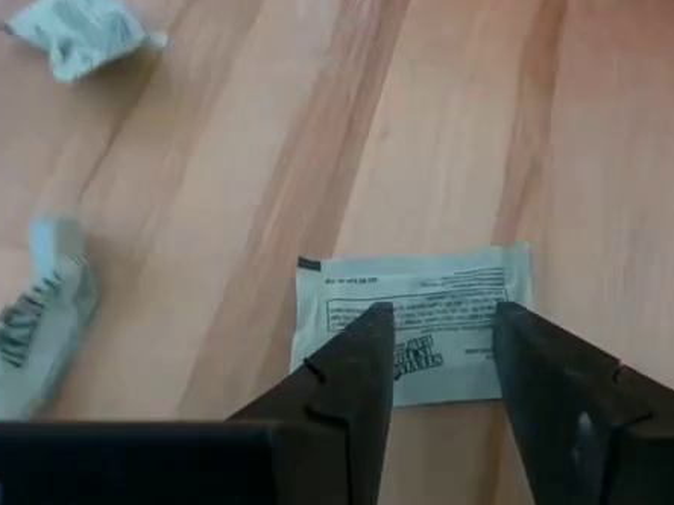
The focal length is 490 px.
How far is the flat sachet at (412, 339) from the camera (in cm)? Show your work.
True size: about 3.0 cm
Opposite edges: (406, 257), (417, 403)
Size in the image = sqrt((417 - 406)^2 + (403 - 257)^2) = 146 px
Distance from the camera = focal length * true size / size in the image = 490 * 3.0 / 146 = 10.1 cm
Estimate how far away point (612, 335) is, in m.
0.097
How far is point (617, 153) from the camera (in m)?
0.110
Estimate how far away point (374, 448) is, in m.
0.077
